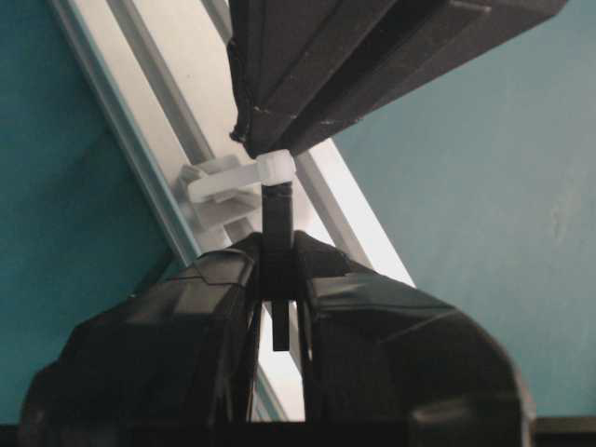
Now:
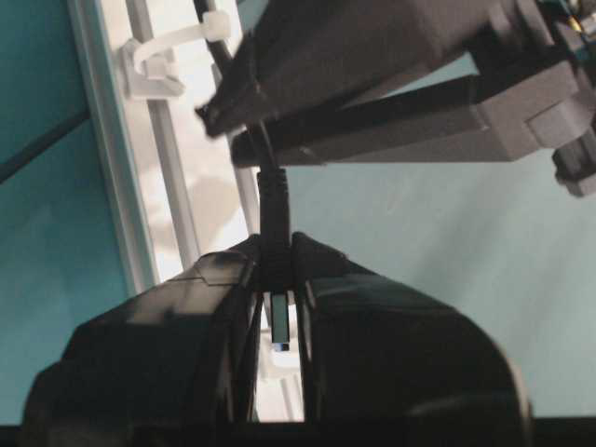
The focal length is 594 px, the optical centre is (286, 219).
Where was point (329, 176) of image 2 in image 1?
[469, 213]
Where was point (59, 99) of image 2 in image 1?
[133, 241]
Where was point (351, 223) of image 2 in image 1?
[515, 259]
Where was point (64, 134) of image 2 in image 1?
[150, 279]
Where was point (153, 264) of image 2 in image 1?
[288, 412]
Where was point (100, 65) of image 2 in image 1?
[162, 192]
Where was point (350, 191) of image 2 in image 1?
[501, 221]
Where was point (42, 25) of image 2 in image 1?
[92, 166]
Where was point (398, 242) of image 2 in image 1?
[582, 262]
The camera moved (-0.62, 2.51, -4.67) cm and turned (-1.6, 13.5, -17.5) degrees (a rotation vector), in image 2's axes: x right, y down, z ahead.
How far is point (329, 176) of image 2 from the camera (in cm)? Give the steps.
Match in image 1: (469, 213)
Lens distortion: small
With the camera's turn undone = (469, 213) rotated by (1.6, -13.5, 17.5) degrees = (322, 229)
Disparity in y = 229 - 176 = 53 px
Pixels from centre = 229 - 219 = 10 px
Depth = (focal length * move down - pixels from centre * move ahead) / disparity = (594 * 2.51 - 10 * (-4.67)) / 53 = (1490.94 - (-46.7)) / 53 = 1537.64 / 53 = 29.0 cm
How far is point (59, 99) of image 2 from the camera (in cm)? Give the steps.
Match in image 1: (133, 241)
Lens distortion: small
With the camera's turn undone = (133, 241) rotated by (1.6, -13.5, 17.5) degrees = (-24, 152)
Disparity in x = -24 - 59 = -83 px
Pixels from centre = -24 - 286 = -310 px
Depth = (focal length * move right - pixels from centre * move ahead) / disparity = (594 * (-0.62) - (-310) * (-4.67)) / (-83) = (-368.28 - 1447.7) / (-83) = -1815.98 / (-83) = 21.9 cm
